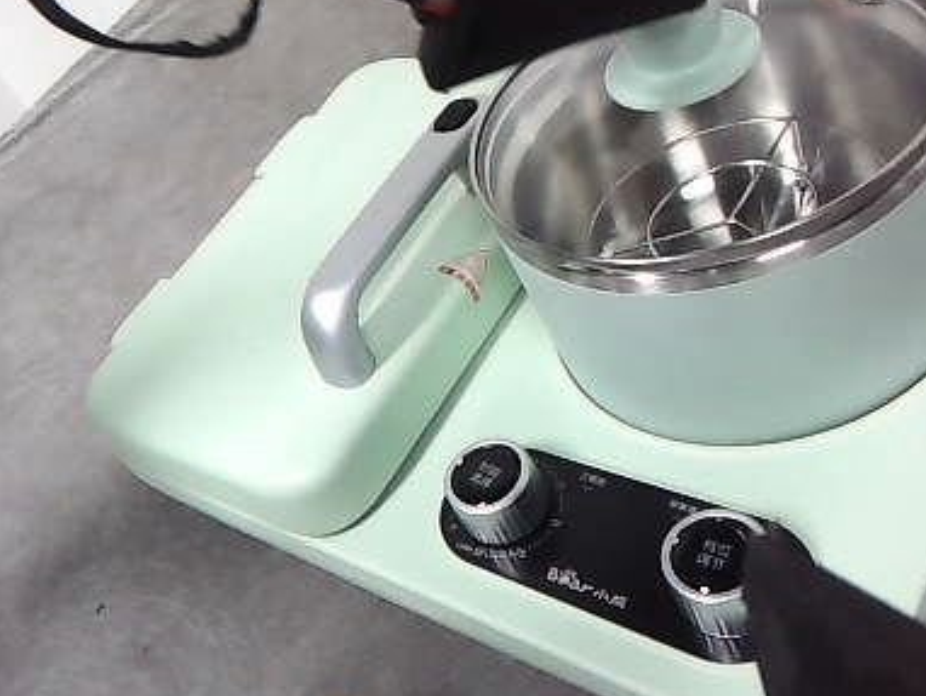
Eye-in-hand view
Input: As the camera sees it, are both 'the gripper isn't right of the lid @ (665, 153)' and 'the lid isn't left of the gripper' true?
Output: yes
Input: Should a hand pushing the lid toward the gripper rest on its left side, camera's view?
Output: no
